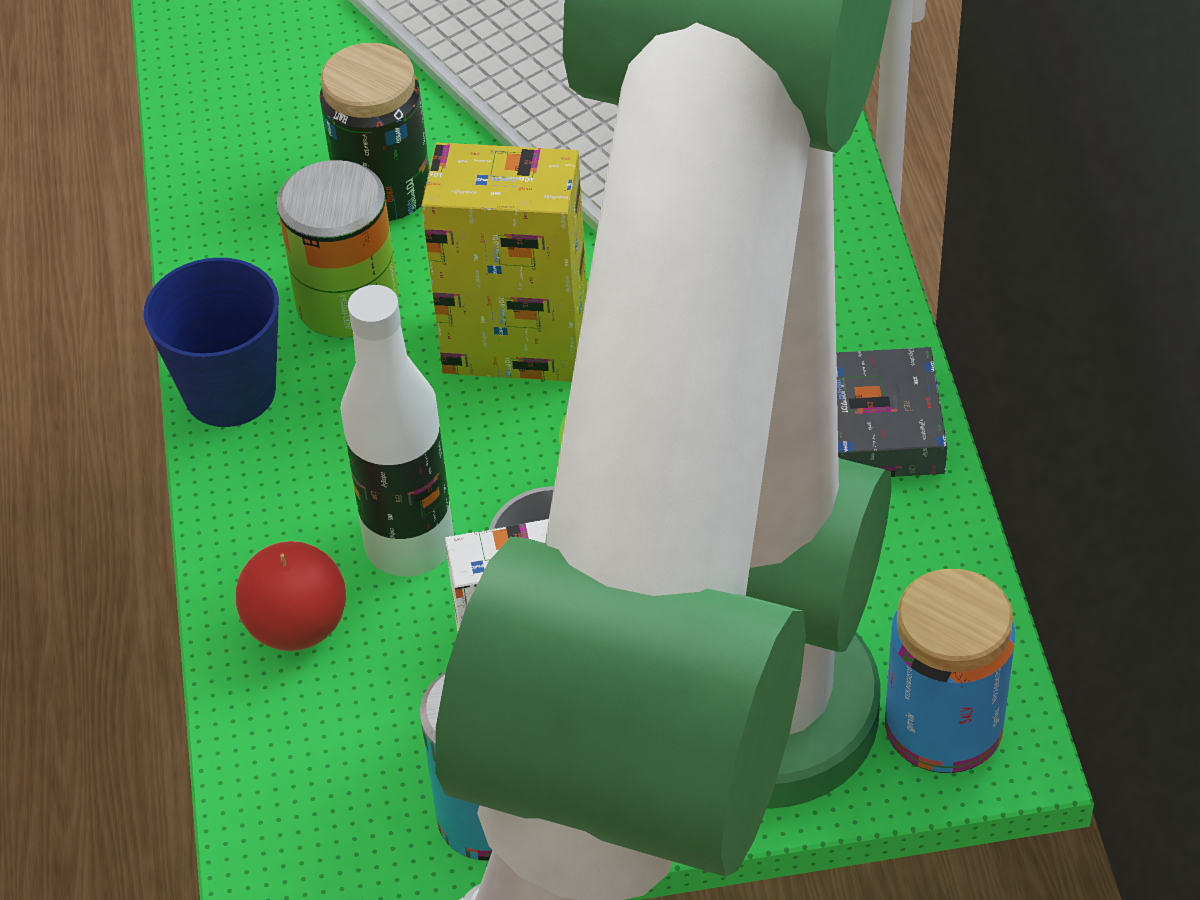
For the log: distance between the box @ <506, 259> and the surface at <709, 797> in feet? Approximately 2.7 feet.
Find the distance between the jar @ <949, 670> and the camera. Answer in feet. The depth is 5.2 feet.
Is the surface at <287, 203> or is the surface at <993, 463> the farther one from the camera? I think the surface at <993, 463>.
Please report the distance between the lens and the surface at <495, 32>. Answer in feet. Roughly 6.9 feet.
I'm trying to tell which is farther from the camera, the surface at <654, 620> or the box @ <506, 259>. My answer is the box @ <506, 259>.
